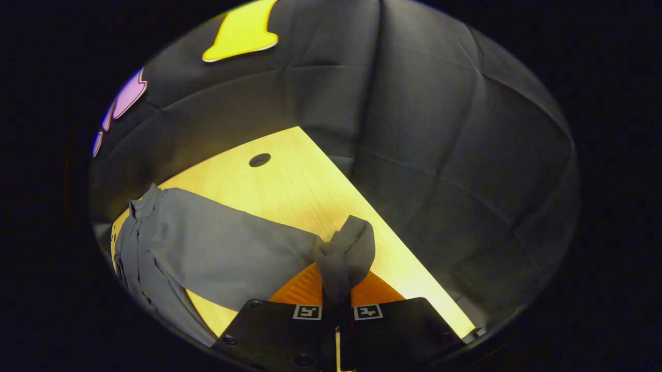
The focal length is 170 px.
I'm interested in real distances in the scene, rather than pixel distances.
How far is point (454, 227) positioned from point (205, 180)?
0.702 meters

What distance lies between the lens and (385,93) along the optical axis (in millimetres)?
370

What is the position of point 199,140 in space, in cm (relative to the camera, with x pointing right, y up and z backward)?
(-37.0, 15.8, -33.3)

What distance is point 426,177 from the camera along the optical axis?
421 mm

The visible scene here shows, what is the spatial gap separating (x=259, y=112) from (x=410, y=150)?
1.431 feet

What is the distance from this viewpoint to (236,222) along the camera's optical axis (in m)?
0.213

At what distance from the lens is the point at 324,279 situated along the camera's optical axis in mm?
102

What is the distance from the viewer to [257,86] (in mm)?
304

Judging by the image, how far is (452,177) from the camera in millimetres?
356

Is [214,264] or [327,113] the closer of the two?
[214,264]

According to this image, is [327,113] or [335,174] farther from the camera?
[327,113]

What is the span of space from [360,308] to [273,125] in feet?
1.665

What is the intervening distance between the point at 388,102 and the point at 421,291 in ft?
1.568

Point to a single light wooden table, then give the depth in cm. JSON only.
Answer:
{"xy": [305, 181], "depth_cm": 28.4}

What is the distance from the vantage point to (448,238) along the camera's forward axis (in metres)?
0.421

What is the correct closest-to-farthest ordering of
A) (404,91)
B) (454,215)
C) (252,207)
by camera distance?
(252,207) < (404,91) < (454,215)

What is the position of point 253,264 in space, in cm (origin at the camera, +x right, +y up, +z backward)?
(-9.3, -9.9, -16.3)

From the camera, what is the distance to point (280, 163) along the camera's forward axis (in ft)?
1.090
